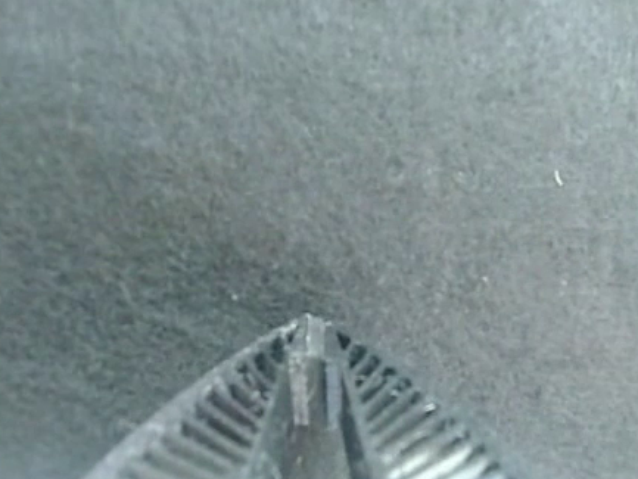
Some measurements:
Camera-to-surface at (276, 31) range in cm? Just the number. 12.8
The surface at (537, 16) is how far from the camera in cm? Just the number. 12.9
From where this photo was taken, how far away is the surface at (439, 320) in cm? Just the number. 12.6
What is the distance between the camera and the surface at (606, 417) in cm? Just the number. 12.9
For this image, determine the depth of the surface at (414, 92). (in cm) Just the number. 12.6
